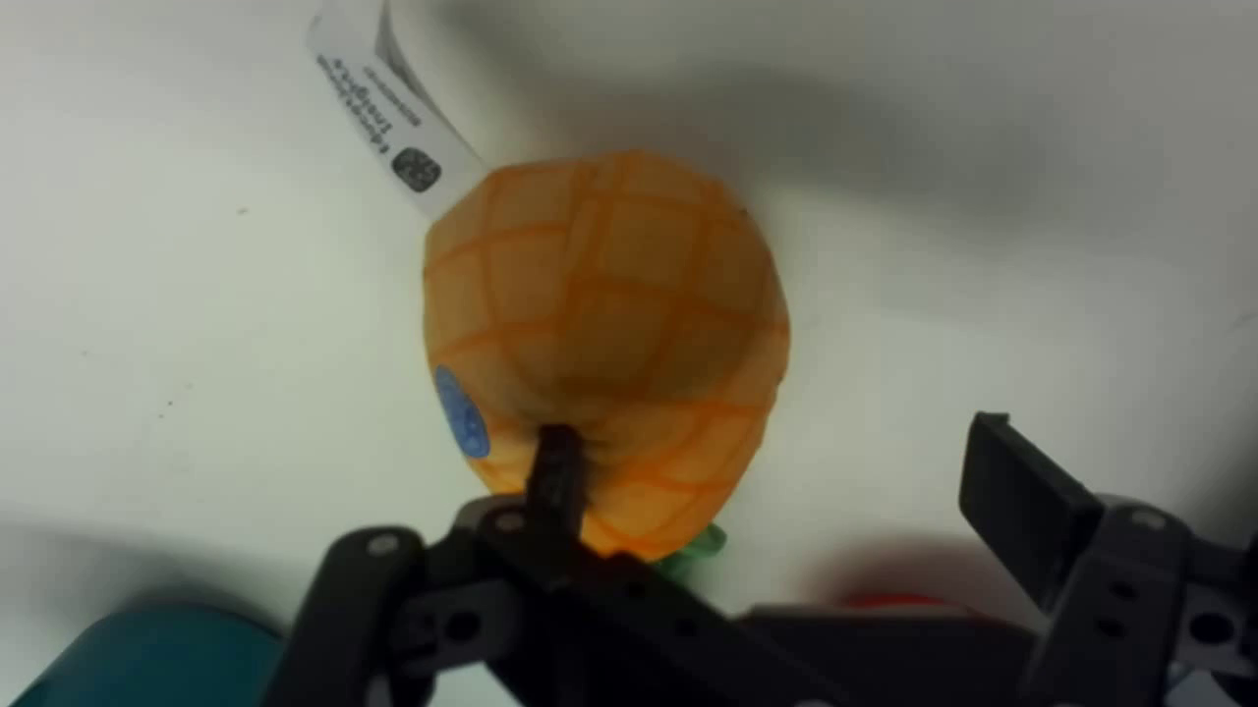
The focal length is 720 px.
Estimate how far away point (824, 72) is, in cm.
17.5
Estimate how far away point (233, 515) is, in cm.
26.6
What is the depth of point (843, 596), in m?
0.259
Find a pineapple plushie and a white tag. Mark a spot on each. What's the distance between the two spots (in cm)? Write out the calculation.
Pineapple plushie: pixel (609, 330), depth: about 14.4 cm
White tag: pixel (417, 145), depth: about 16.7 cm
Offset across the image: about 6.3 cm
Depth offset = 16.7 - 14.4 = 2.3 cm
Straight-line distance = sqrt(offset across the image^2 + depth offset^2) = sqrt(6.3^2 + 2.3^2) = 6.7 cm
